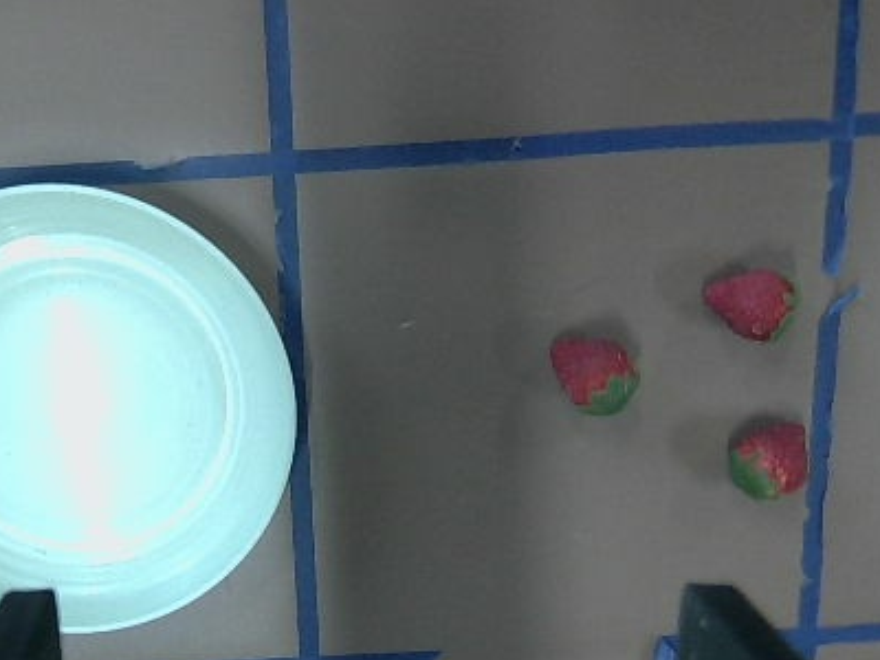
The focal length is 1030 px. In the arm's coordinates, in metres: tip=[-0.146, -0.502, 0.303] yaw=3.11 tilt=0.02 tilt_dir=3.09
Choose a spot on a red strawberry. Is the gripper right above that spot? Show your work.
Red strawberry: at (755, 300)
Going straight down, the gripper lands at: (319, 310)
Gap right in the image ≈ 0.182 m
Gap up in the image ≈ 0.006 m
Image right, in the arm's axes = (cos(yaw), sin(yaw)) = (cos(3.11), sin(3.11)) = (-1.000, 0.032)
Image up, in the arm's axes = (-sin(yaw), cos(yaw)) = (-0.032, -1.000)
Move = gap right · image right + gap up · image up = 0.182 · (-1.000, 0.032) + 0.006 · (-0.032, -1.000) = (-0.182, 0.000) m
Target = tip + move = (-0.146, -0.502) + (-0.182, 0.000) = (-0.328, -0.502) m
Length of the move = √((-0.182)² + 0.000²) = 0.182 m
Lined up (within 0.02 m)? 0.182 ≥ 0.02, so no
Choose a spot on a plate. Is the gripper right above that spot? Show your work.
Plate: at (67, 390)
Going straight down, the gripper lands at: (319, 310)
Gap right in the image ≈ -0.112 m
Gap up in the image ≈ -0.033 m
Image right, in the arm's axes = (cos(yaw), sin(yaw)) = (cos(3.11), sin(3.11)) = (-1.000, 0.032)
Image up, in the arm's axes = (-sin(yaw), cos(yaw)) = (-0.032, -1.000)
Move = gap right · image right + gap up · image up = -0.112 · (-1.000, 0.032) + (-0.033) · (-0.032, -1.000) = (0.113, 0.029) m
Target = tip + move = (-0.146, -0.502) + (0.113, 0.029) = (-0.033, -0.473) m
Length of the move = √(0.113² + 0.029²) = 0.117 m
Lined up (within 0.02 m)? 0.117 ≥ 0.02, so no
